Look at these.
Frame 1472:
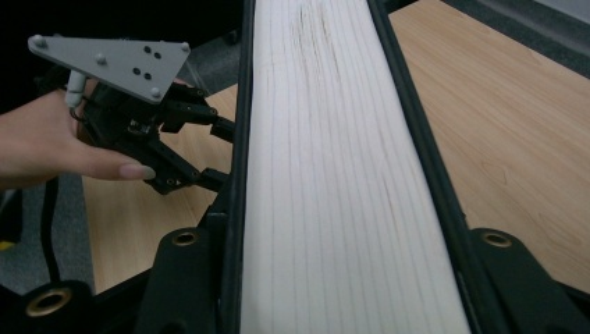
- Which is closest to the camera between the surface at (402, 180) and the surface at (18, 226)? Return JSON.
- {"result": "surface at (402, 180)"}
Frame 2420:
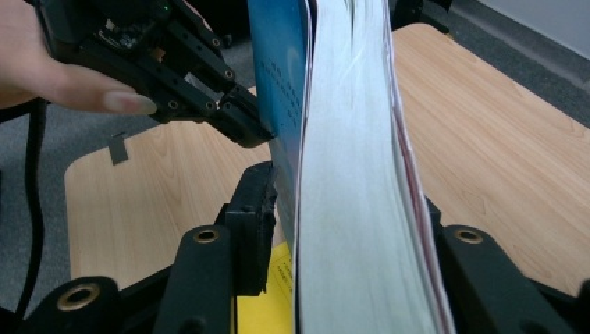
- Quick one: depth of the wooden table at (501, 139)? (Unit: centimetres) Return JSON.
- {"result_cm": 36.3}
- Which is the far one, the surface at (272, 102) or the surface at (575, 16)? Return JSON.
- {"result": "surface at (575, 16)"}
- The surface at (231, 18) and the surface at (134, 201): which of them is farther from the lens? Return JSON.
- {"result": "surface at (231, 18)"}
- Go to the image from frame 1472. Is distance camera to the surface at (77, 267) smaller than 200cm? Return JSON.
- {"result": true}
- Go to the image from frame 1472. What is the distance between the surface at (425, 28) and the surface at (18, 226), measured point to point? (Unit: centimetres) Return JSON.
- {"result_cm": 150.8}
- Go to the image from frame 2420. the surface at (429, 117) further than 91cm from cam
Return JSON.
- {"result": false}
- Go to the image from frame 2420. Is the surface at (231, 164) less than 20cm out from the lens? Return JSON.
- {"result": false}
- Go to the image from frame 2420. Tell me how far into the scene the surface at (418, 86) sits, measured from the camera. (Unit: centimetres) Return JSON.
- {"result_cm": 42.6}
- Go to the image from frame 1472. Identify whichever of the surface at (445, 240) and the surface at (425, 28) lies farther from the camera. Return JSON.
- {"result": "surface at (425, 28)"}
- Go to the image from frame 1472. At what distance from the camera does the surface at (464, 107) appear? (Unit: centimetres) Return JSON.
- {"result_cm": 36.4}
